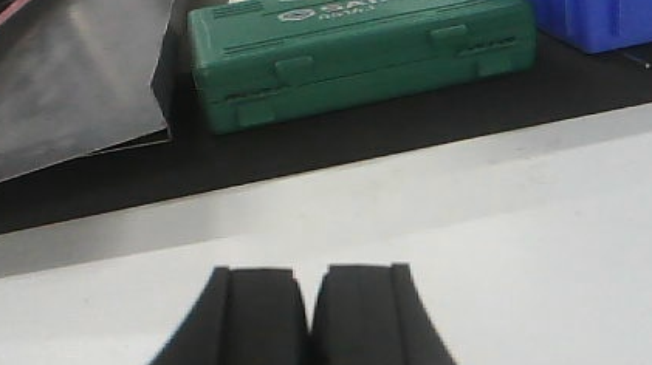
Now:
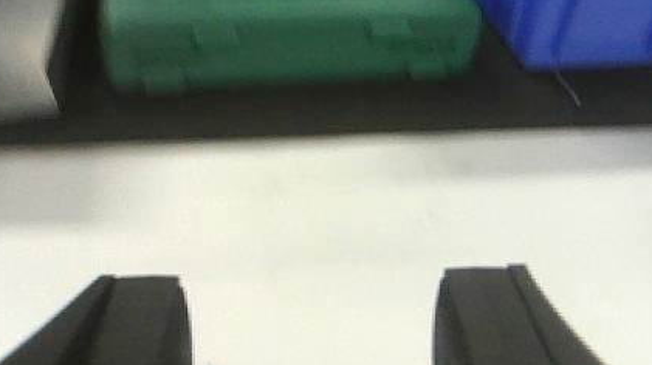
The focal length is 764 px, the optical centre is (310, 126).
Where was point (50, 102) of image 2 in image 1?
[160, 120]
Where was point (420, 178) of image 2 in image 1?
[510, 153]
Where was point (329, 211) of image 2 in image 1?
[426, 189]
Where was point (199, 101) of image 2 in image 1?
[291, 131]
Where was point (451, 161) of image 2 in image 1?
[537, 136]
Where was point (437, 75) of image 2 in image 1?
[506, 70]
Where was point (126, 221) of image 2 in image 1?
[241, 228]
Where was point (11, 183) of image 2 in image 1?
[138, 222]
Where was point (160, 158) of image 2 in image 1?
[264, 184]
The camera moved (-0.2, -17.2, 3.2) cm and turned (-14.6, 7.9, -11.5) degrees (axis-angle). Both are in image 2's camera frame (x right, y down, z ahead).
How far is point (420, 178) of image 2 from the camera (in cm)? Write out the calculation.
Same point in image 1: (510, 153)
Lens distortion: small
With the camera's turn undone = (510, 153) rotated by (14.6, -7.9, 11.5) degrees = (414, -12)
Shift in y = -12 - 178 = -190 px
Pixels from centre = -12 - 126 = -138 px
Depth = (focal length * move down - pixels from centre * move ahead) / shift = (764 * (-17.2) - (-138) * 3.2) / (-190) = (-13140.8 - (-441.6)) / (-190) = -12699.2 / (-190) = 66.8 cm
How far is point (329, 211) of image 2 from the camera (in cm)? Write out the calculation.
Same point in image 1: (426, 189)
Lens distortion: small
With the camera's turn undone = (426, 189) rotated by (14.6, -7.9, 11.5) degrees = (325, 6)
Shift in y = 6 - 211 = -205 px
Pixels from centre = 6 - 126 = -120 px
Depth = (focal length * move down - pixels from centre * move ahead) / shift = (764 * (-17.2) - (-120) * 3.2) / (-205) = (-13140.8 - (-384)) / (-205) = -12756.8 / (-205) = 62.2 cm
